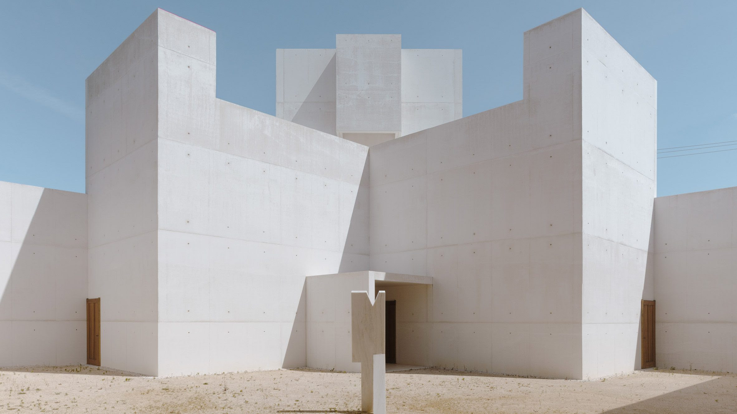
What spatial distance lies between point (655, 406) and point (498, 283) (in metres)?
5.67

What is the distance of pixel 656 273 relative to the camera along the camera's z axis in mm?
16578

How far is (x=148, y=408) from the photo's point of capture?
914 centimetres

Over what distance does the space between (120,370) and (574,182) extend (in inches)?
477

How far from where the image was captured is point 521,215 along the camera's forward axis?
575 inches

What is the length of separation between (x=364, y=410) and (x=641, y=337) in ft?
33.9

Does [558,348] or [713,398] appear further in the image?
[558,348]

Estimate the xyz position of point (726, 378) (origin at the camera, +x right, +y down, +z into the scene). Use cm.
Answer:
(861, 413, 1362)

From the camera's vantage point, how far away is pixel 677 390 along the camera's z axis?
11.4 metres

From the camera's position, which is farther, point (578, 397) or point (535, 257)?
point (535, 257)

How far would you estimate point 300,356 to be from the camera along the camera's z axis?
1588cm

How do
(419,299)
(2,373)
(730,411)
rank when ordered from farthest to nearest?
(419,299) > (2,373) > (730,411)

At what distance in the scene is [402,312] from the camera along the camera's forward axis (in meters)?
17.0

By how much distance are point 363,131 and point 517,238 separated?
9321 millimetres

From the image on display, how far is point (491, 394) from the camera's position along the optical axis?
1069 centimetres

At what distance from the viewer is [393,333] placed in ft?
56.1

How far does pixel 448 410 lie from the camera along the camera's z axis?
8.99 m

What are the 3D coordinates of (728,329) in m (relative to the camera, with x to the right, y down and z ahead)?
(9.52, 3.25, 14.99)

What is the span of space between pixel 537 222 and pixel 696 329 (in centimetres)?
571

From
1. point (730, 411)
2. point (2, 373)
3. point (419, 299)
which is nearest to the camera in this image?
point (730, 411)

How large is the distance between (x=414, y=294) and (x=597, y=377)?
17.8 feet

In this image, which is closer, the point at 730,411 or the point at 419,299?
the point at 730,411

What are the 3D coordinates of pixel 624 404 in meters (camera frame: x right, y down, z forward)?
(4.37, 3.38, 9.68)
